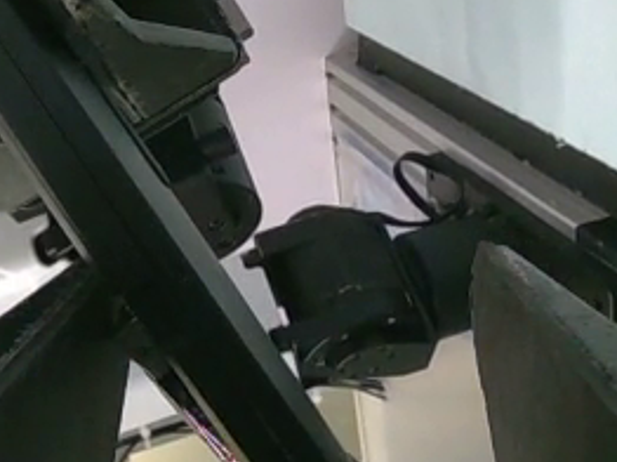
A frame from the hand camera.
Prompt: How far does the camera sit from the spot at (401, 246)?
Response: Roughly 49.6 centimeters.

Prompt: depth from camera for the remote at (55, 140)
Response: Roughly 10.7 centimeters.

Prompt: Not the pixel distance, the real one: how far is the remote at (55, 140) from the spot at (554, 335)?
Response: Roughly 6.1 centimeters.

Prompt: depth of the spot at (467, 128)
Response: Roughly 57.2 centimeters.

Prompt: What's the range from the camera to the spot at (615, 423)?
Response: Roughly 8.0 centimeters.

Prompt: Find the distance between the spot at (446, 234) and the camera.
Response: Roughly 50.3 centimeters.

